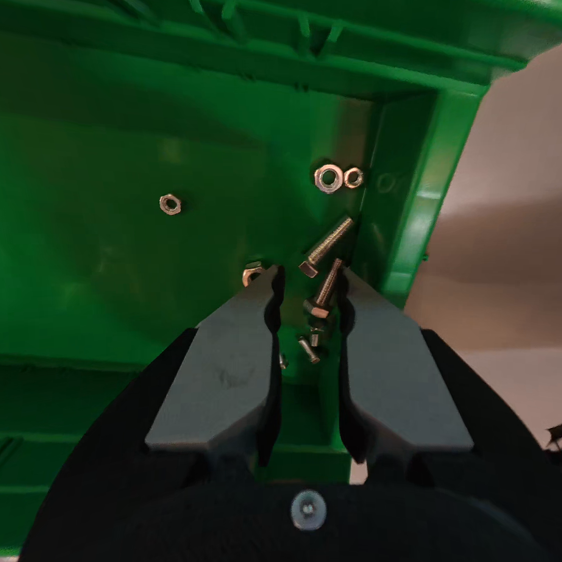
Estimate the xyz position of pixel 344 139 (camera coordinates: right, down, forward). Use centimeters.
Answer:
(3.1, -6.7, 14.6)

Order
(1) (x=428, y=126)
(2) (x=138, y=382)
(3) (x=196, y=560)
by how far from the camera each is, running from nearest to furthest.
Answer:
(3) (x=196, y=560)
(2) (x=138, y=382)
(1) (x=428, y=126)

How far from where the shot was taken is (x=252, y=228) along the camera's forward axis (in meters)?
0.169

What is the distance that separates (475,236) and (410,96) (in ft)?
0.318

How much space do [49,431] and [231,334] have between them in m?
0.164

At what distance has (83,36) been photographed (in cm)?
12.1

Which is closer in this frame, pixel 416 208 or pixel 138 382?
pixel 138 382

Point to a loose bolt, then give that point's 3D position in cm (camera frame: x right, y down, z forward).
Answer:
(323,292), at (2.6, 0.7, 17.4)

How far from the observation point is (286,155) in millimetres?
151

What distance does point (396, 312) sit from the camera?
9.8 cm

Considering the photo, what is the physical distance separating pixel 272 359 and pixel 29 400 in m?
0.198

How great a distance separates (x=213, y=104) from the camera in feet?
0.470

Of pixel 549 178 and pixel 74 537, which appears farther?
pixel 549 178

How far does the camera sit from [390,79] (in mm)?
96

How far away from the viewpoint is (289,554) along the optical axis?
0.043 m

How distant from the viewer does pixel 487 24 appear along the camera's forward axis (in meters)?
0.055

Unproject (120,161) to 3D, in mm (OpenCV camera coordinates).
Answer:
(-75, -56, 157)

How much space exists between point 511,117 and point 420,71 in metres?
0.088
